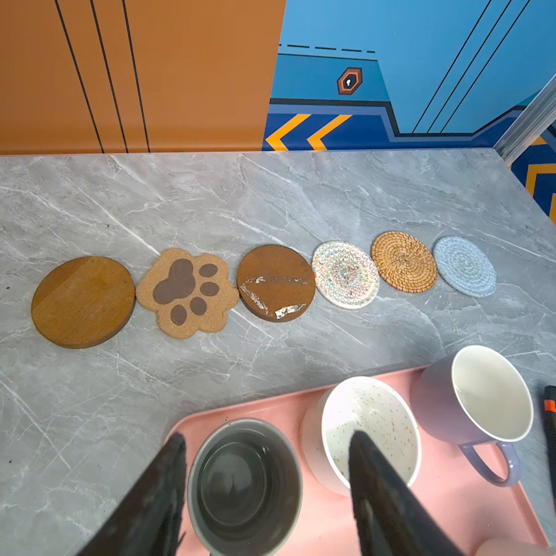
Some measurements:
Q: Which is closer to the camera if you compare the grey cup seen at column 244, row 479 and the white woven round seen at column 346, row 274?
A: the grey cup
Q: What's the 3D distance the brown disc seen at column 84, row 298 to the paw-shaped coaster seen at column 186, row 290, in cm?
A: 11.6cm
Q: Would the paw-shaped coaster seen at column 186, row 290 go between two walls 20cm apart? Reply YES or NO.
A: YES
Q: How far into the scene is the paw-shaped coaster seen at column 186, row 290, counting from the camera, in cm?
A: 40.0cm
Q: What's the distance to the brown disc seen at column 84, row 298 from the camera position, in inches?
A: 14.5in
